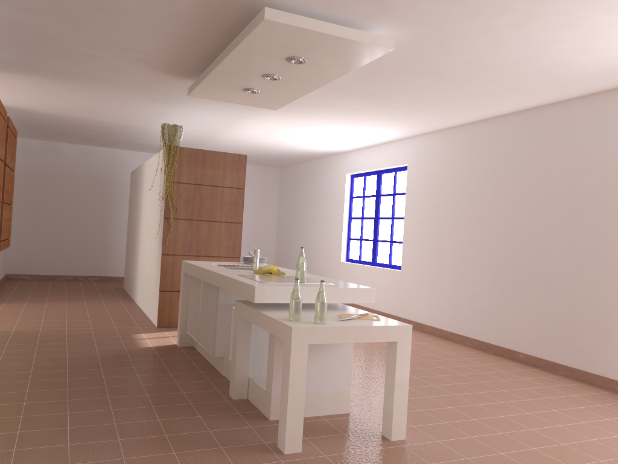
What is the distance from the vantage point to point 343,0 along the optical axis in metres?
3.13

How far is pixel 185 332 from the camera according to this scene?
5.01 metres

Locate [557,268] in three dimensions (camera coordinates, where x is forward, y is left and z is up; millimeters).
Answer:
(4913, -2280, -335)

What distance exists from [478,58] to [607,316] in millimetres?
2377

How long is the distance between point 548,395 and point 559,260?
4.40ft

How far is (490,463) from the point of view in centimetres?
277

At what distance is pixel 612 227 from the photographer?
14.6 ft

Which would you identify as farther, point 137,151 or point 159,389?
point 137,151

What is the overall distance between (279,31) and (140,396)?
249 centimetres

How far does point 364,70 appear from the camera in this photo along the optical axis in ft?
14.5

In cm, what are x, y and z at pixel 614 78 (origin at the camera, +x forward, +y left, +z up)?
(422, -240, 121)

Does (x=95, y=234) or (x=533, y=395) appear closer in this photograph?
(x=533, y=395)

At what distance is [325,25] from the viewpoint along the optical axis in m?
3.29

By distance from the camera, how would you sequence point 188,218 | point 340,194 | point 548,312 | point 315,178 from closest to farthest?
point 548,312 → point 188,218 → point 340,194 → point 315,178

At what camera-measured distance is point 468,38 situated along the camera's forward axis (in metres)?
3.59

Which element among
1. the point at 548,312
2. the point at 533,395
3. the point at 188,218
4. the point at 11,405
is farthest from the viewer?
the point at 188,218

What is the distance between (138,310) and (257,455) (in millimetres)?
4650

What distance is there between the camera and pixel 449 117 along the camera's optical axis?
19.3 ft

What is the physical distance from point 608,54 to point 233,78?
279cm

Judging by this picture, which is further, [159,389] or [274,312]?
[159,389]

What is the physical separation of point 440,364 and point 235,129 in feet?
13.9

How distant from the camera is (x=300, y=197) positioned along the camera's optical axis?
34.1 feet

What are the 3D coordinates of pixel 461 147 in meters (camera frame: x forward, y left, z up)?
(6.21, -1.77, 0.98)
